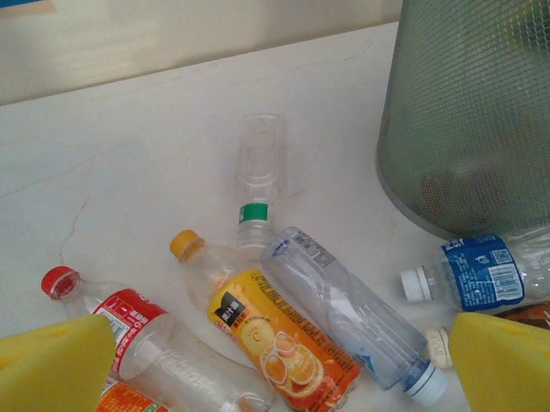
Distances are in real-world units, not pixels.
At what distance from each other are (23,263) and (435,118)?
44.3cm

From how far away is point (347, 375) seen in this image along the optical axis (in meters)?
0.247

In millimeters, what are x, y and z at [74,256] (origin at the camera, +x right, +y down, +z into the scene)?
(-226, 57, 377)

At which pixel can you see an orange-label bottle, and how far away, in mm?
(259, 330), 267 mm

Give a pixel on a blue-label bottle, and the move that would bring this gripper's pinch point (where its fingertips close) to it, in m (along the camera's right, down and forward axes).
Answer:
(481, 273), offset (0.167, 0.021, 0.181)

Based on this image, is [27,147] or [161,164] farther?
[27,147]

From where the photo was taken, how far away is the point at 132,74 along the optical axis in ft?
1.749

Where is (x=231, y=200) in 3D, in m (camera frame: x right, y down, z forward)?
(-0.052, -0.006, 0.401)

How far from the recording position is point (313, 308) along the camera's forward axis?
0.292 meters

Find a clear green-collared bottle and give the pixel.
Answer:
(259, 172)

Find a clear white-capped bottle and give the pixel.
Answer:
(352, 313)

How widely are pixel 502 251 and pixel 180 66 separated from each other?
50.6 centimetres

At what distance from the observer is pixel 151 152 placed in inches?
17.63

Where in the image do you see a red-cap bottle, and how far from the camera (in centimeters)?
(138, 330), 27.0 centimeters

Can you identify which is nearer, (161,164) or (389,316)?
(389,316)

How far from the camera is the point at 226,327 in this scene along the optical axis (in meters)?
0.279

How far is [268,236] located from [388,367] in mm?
152

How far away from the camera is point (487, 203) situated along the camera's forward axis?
294mm

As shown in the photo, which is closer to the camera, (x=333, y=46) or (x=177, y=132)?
(x=177, y=132)

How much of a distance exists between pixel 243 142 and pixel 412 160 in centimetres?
18.0

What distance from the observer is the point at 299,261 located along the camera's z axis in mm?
303

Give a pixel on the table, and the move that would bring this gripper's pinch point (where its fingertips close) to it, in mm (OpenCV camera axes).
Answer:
[130,146], offset (-198, -115, 362)

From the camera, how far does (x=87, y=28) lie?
46.1 cm
